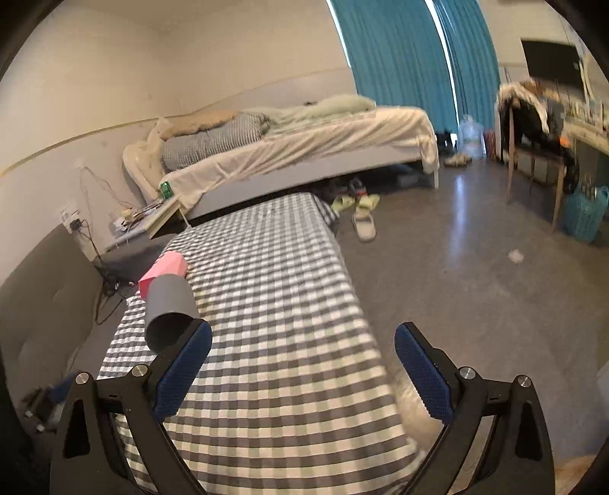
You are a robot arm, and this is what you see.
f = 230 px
Question: Work out how far pixel column 364, row 287 is from the camera's viewpoint.
Answer: 98.4 cm from the camera.

Question: Checking: how far is the floor at column 476, row 266 from my camera right now?
Answer: Maybe 86.8 cm.

Question: Is pixel column 287, row 163 less than 300 cm away from where the picture was taken?
Answer: Yes

